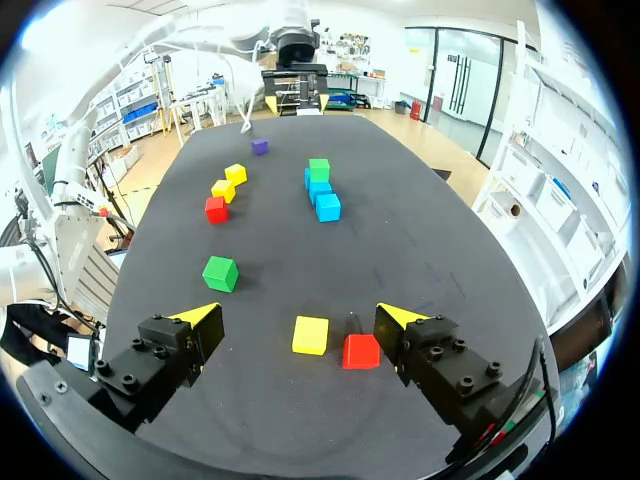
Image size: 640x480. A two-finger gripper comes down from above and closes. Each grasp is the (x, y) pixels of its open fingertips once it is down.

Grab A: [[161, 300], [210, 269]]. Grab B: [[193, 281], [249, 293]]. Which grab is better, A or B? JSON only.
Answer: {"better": "B", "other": "finger_hits_object"}

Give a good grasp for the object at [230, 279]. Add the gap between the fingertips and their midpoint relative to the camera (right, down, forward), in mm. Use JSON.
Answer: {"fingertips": [[220, 303], [227, 256]], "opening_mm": 67, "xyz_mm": [-100, 55, 239]}

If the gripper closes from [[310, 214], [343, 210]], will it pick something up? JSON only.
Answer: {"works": true}

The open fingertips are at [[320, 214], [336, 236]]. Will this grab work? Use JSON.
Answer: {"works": false, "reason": "finger_hits_object"}

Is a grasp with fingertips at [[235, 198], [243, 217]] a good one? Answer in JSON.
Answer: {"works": false, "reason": "misses"}

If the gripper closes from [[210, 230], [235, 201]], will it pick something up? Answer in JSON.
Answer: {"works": true}

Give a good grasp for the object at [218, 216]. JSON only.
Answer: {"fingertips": [[204, 216], [234, 210]]}

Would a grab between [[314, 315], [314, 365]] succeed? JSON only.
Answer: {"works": true}

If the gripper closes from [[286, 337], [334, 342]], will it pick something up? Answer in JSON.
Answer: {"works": true}

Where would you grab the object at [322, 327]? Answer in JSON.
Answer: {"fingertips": [[284, 335], [335, 342]]}

